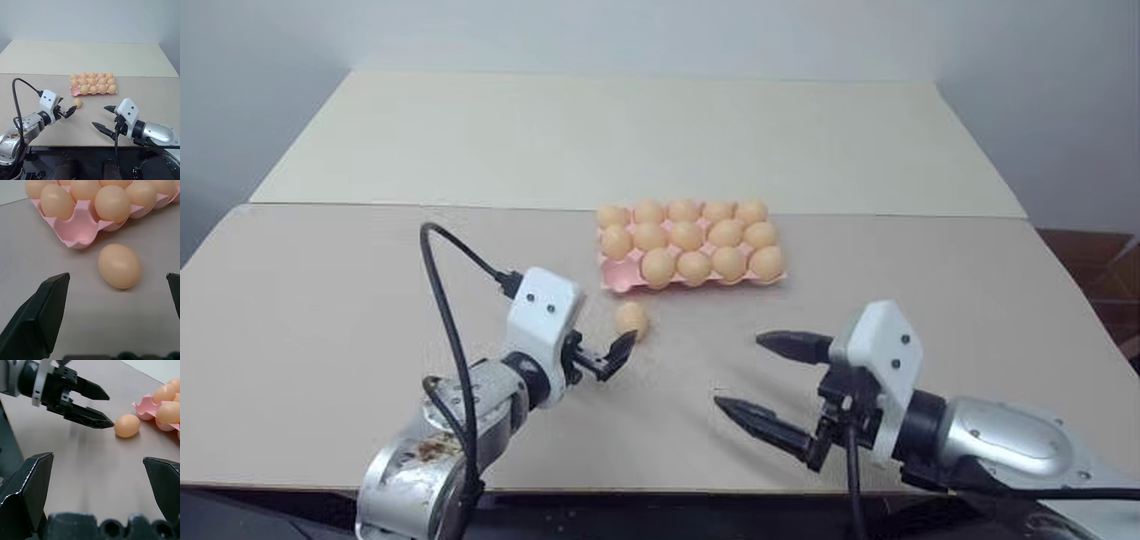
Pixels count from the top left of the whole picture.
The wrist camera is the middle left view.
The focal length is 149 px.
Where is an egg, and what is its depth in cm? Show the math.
Position in the image: (120, 265)
Opposite edges: (119, 244), (119, 288)
Apparent size = 288 - 244 = 44 px
Real size ≈ 4.3 cm
Distance from the camera = focal length · real size / apparent size = 149 · 4.3 / 44 = 14.6 cm
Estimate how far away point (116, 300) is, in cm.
14.3
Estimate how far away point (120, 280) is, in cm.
13.7
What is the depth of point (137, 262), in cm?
13.8
